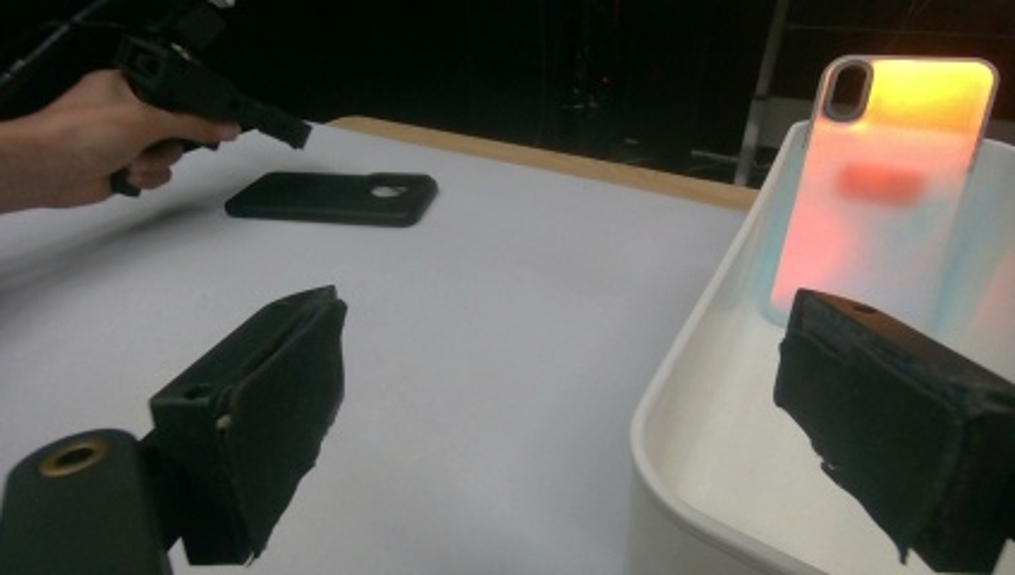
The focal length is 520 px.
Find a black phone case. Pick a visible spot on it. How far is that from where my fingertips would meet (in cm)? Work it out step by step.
Where the fingertips would meet: at (547, 316), depth ≈ 11.2 cm
Black phone case: at (300, 197), depth ≈ 42.6 cm
Ahead = object depth - fingertip depth = 42.6 - 11.2 = 31.4 cm
Right of the fingertips ≈ -17.8 cm
Down from the fingertips ≈ -7.9 cm
Straight-line distance = √(ahead² + right² + down²) = √(31.4² + (-17.8)² + (-7.9)²) = 36.9 cm
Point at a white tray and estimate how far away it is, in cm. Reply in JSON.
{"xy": [740, 509], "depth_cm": 19.7}
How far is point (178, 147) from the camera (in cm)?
38.9
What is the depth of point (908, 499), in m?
0.07
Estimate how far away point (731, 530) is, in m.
0.09
